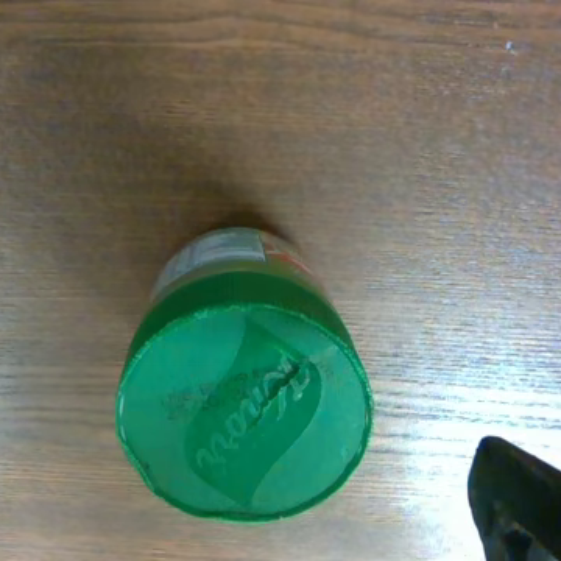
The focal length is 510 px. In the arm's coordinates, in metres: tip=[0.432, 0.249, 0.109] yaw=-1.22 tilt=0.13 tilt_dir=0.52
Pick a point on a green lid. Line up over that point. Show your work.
Green lid: at (246, 396)
Spot straight below the gripper: (213, 386)
Gap right in the picture: about 0.008 m
Gap up in the picture: about -0.003 m
Picture right, in the arm's axes = (cos(yaw), sin(yaw)) = (cos(-1.22), sin(-1.22)) = (0.344, -0.939)
Picture up, in the arm's axes = (-sin(yaw), cos(yaw)) = (0.939, 0.344)
Move = gap right * picture right + gap up * picture up = 0.008 * (0.344, -0.939) + (-0.003) * (0.939, 0.344) = (0.000, -0.009) m
New position = tip + move = (0.432, 0.249) + (0.000, -0.009) = (0.432, 0.240) m
Distance to move = sqrt(0.000^2 + (-0.009)^2) = 0.009 m
Already lined up (within 0.02 m)? 0.009 < 0.02, so yes
